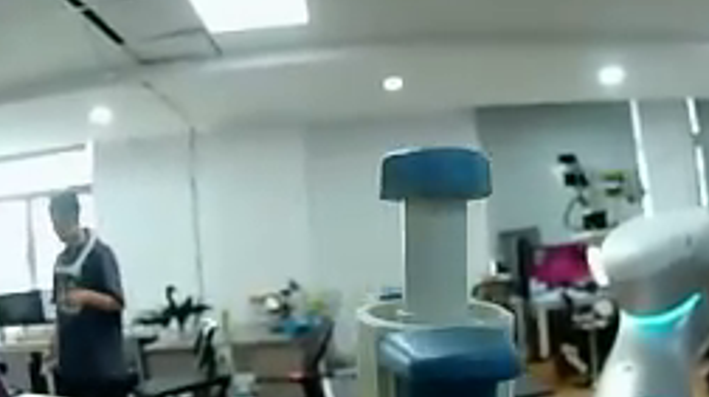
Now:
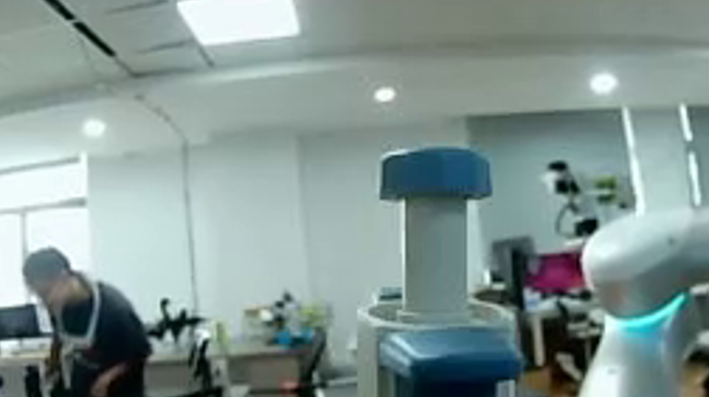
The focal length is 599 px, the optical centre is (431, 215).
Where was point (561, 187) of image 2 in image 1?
[570, 179]
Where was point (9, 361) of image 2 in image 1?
[14, 348]
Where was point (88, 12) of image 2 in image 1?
out of view
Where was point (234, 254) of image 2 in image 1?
[240, 242]
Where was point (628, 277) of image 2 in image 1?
[644, 276]
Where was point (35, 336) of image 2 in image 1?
[39, 322]
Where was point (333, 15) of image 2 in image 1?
[341, 5]
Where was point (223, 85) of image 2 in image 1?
[231, 73]
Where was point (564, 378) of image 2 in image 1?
[569, 370]
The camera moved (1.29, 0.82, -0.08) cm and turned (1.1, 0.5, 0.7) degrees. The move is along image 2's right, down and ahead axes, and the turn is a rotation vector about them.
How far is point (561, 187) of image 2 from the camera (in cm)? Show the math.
Match in image 1: (570, 179)
Lens distortion: small
With the camera's turn undone = (570, 179) rotated by (-1.1, -0.5, -0.7) degrees = (564, 189)
Disparity in x = 564 − 561 = 3 px, too small to triangulate
Depth ≈ 238.1 cm
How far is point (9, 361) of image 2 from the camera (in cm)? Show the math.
Match in image 1: (14, 348)
Lens distortion: too large to triangulate
Depth ≈ 420.3 cm
